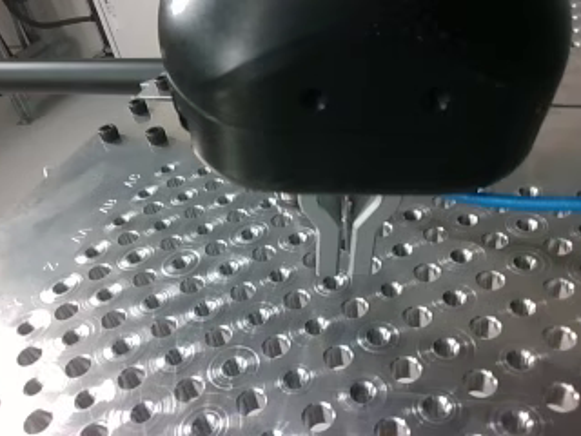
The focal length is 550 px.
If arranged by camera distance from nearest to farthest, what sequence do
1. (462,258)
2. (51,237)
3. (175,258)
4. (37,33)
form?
(462,258)
(175,258)
(51,237)
(37,33)

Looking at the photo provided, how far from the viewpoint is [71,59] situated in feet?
1.609

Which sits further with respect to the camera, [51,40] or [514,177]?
[51,40]

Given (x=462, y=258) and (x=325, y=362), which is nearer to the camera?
(x=325, y=362)

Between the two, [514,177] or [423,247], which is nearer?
[423,247]

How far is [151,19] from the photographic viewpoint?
68.28 inches

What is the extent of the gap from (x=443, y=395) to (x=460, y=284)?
0.043 m

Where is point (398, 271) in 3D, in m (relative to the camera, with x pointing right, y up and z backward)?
(0.037, -0.018, -0.187)

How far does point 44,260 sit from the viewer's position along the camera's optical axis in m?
0.225

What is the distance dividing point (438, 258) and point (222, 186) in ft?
0.342

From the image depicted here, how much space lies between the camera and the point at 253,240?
21.4 cm

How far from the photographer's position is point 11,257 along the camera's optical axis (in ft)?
0.759

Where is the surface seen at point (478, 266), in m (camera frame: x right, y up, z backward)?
(0.063, -0.016, -0.183)

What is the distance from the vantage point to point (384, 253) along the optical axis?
0.640 feet

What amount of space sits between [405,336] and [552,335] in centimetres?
4.2

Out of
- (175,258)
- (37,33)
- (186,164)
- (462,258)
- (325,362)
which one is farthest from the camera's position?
(37,33)

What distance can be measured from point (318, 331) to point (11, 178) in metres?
1.862

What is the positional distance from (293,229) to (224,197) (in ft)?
0.139

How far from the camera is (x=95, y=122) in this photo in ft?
6.565

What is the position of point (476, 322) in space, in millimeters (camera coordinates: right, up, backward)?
(57, -32, -166)

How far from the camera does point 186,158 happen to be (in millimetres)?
272

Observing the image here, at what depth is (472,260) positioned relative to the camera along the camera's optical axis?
18.6cm

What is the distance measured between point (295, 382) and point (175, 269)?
7.2 cm
